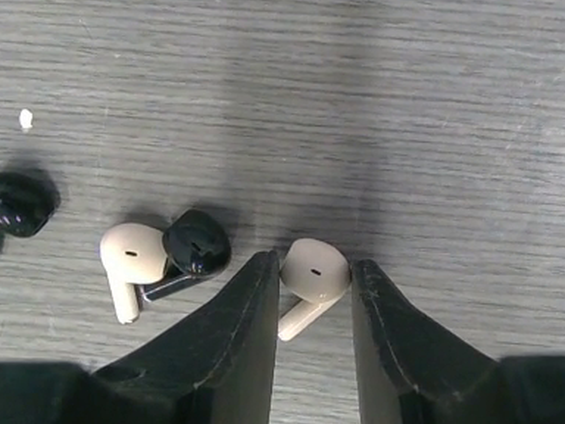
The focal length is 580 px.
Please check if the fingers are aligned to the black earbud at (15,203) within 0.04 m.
No.
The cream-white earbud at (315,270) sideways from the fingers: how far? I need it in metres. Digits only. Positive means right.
+0.001
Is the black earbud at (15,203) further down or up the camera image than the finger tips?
Up.
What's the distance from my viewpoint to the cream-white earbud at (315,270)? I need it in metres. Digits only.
0.147
